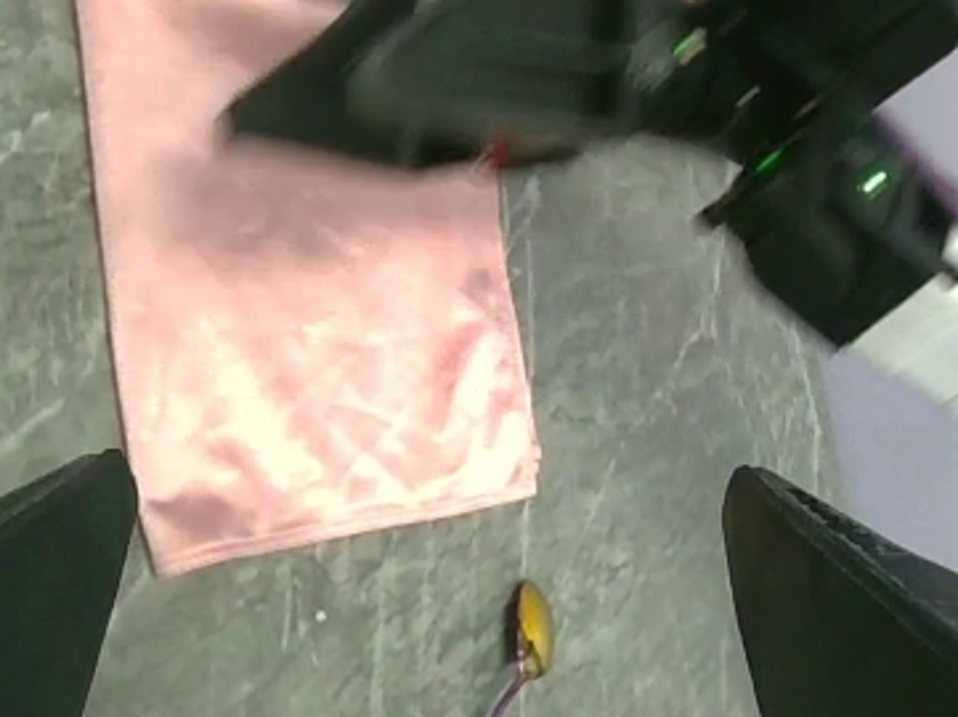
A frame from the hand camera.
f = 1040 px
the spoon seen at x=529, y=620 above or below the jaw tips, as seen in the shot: Below
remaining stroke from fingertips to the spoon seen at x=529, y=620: 15.7 centimeters
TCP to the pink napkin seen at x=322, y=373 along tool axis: 20.9 centimeters
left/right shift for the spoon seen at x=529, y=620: 3.8 centimeters to the right
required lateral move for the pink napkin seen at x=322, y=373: Left
